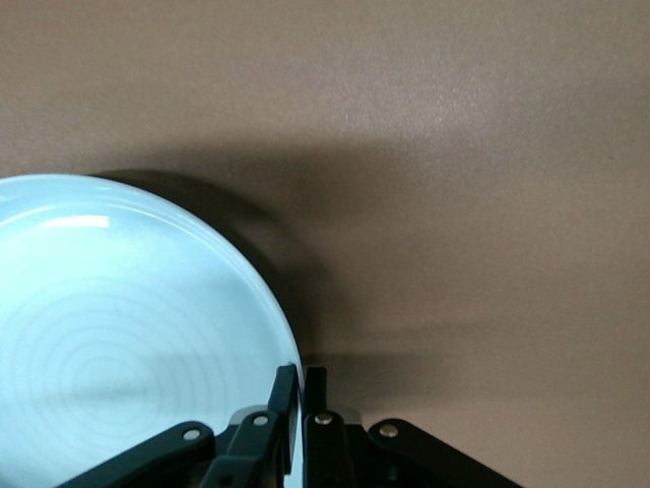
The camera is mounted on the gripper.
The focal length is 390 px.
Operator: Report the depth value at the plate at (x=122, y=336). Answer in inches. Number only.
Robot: 6.4
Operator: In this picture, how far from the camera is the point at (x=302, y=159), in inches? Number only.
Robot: 5.9
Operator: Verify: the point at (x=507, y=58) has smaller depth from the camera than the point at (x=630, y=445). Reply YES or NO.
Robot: YES.
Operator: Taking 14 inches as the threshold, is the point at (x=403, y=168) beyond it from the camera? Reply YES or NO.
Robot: NO.
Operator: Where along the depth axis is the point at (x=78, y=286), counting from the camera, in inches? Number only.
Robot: 6.3
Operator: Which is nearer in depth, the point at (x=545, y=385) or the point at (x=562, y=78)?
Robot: point at (x=562, y=78)
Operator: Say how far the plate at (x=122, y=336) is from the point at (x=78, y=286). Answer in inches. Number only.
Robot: 1.1
